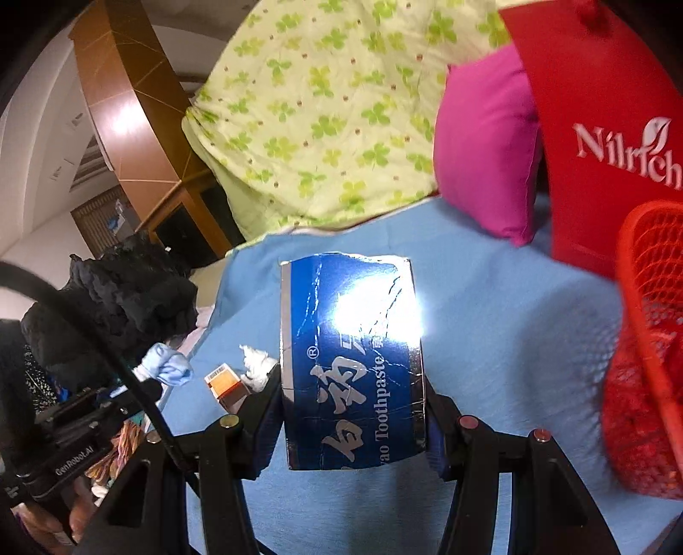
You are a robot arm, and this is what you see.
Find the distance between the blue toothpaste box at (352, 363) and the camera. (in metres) 0.092 metres.
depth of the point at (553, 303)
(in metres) 0.233 metres.
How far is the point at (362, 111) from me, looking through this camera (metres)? 0.759 metres.
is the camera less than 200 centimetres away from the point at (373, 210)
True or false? True.
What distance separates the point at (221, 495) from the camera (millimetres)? 44 millimetres.
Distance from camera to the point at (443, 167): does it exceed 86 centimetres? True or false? False.
